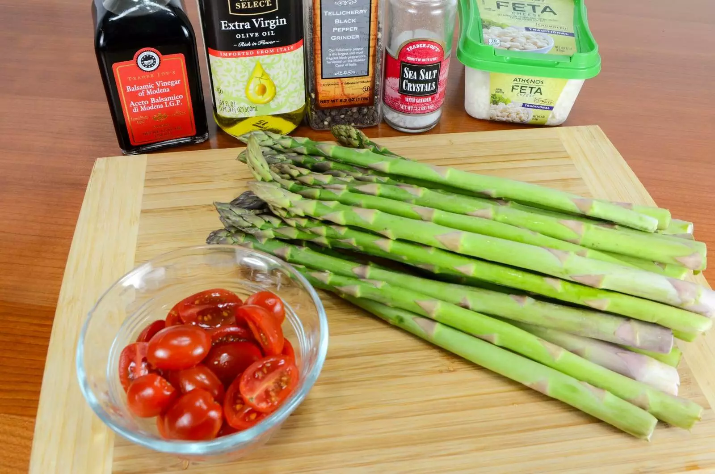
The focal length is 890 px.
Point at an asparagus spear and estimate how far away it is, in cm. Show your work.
Pixel: (495, 274)
Opposite edges: (223, 231), (709, 324)
Size in pixels = sqrt((709 - 223)**2 + (324 - 231)**2) = 495 px
Actual size ~ 22.5 cm
Depth = focal length * actual size / size in pixels = 890 * 22.5 / 495 = 40.5 cm
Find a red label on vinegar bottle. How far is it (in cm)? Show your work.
Pixel: (155, 96)
Opposite edges: (142, 49), (166, 140)
Size in pixels = sqrt((166 - 142)**2 + (140 - 49)**2) = 94 px
Actual size ~ 5.2 cm
Depth = focal length * actual size / size in pixels = 890 * 5.2 / 94 = 49.2 cm
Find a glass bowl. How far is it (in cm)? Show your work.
Pixel: (158, 301)
Opposite edges: (78, 374), (319, 298)
Size in pixels = sqrt((319 - 78)**2 + (374 - 298)**2) = 253 px
Actual size ~ 11.3 cm
Depth = focal length * actual size / size in pixels = 890 * 11.3 / 253 = 39.8 cm
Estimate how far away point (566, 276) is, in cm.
39.5
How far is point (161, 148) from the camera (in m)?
0.519
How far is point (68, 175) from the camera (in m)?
0.511
